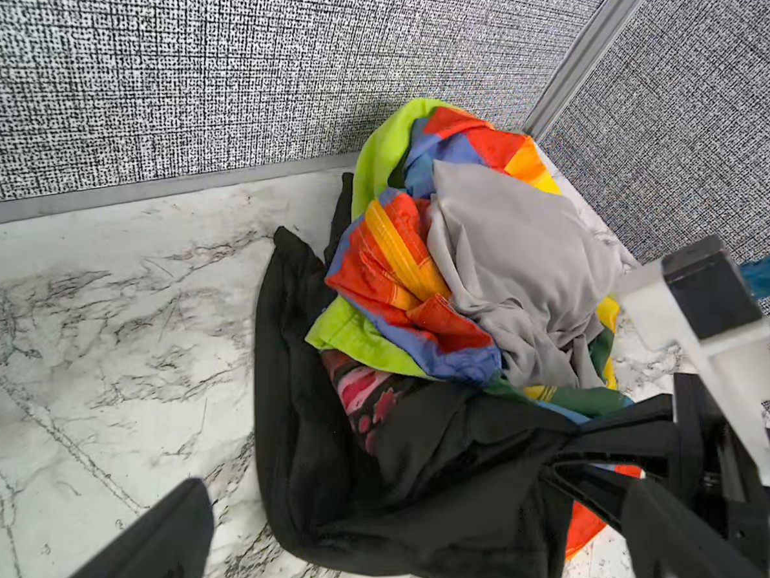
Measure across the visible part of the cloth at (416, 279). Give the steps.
Actual span ≈ 14.8 cm
Edge pixels: (354, 221), (500, 357)
Span in pixels = sqrt((500 - 354)^2 + (357 - 221)^2) = 200 px
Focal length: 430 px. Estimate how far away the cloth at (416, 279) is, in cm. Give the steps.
Distance from the camera = focal length * actual span / span in pixels = 430 * 14.8 / 200 = 31.8 cm
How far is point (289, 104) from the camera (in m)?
0.47
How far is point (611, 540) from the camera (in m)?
0.08
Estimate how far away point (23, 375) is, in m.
0.28
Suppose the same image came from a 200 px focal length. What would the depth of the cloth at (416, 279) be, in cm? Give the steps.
Distance from the camera = focal length * actual span / span in pixels = 200 * 14.8 / 200 = 14.8 cm
